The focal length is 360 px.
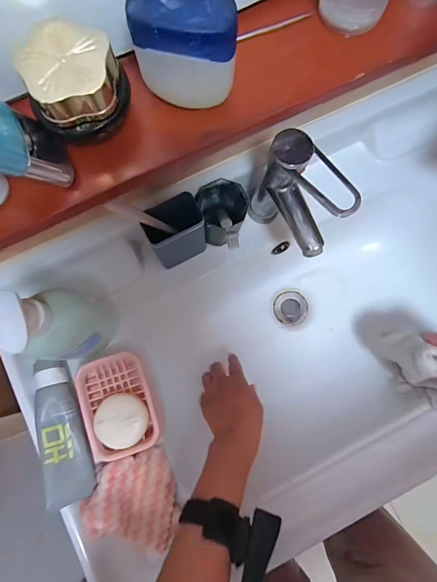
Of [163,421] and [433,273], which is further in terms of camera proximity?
[433,273]

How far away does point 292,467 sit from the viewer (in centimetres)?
56.3

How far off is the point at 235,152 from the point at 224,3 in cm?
28.3

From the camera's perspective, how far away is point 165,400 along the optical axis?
1.857 feet

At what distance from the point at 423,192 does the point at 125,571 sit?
64.6cm

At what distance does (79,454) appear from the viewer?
1.421 ft

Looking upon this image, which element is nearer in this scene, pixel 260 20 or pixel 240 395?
pixel 260 20

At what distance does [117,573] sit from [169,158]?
0.455m

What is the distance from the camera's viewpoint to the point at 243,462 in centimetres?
41.1

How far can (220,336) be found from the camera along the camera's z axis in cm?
62.5

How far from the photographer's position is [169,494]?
0.444m

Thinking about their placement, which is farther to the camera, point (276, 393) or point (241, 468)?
point (276, 393)

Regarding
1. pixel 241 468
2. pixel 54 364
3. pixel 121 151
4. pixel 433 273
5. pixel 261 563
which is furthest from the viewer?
pixel 433 273

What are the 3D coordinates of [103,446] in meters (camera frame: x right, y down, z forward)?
(-0.138, 0.188, 0.432)

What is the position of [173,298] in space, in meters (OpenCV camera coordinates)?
(-0.075, 0.012, 0.601)

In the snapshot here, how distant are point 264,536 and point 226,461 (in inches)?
3.19

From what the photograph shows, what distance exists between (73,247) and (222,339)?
288 millimetres

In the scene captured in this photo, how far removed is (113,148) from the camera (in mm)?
246

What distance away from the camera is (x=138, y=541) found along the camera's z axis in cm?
43.6

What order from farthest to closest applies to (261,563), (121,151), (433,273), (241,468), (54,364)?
1. (433,273)
2. (54,364)
3. (241,468)
4. (261,563)
5. (121,151)

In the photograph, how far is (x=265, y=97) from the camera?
255 mm

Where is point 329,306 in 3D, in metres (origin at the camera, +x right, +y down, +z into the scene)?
(0.191, 0.026, 0.618)
